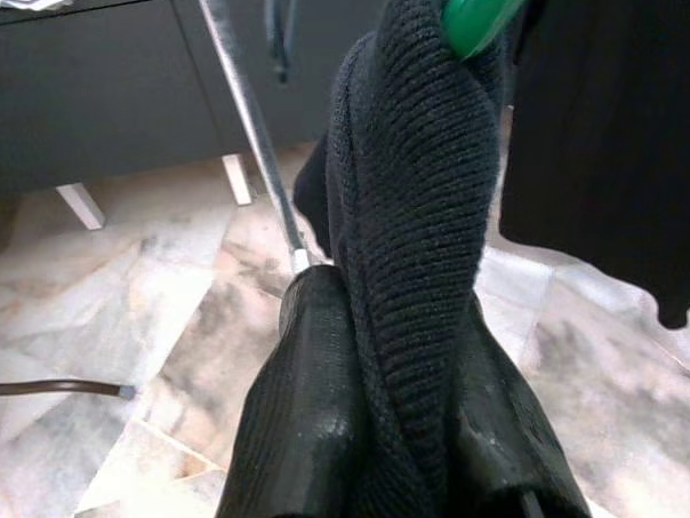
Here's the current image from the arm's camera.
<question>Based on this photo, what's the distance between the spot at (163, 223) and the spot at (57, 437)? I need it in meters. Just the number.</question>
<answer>0.533</answer>
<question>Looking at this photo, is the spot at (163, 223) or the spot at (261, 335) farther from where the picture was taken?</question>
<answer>spot at (163, 223)</answer>
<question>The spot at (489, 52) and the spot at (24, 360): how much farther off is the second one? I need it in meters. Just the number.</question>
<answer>0.878</answer>
